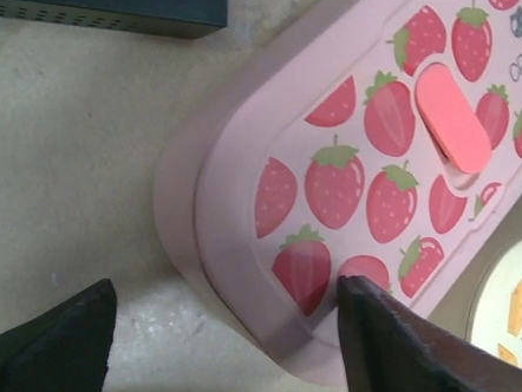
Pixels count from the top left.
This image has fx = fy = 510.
Along the direction of approach, how far does the pink lunch box at (352, 165) lie ahead of the tips?
(1) 0.026 m
(2) 0.013 m
(1) 0.026 m

Relative to the gripper, is the pink lunch box at (352, 165) on the left?
(1) Yes
(2) No
(2) No

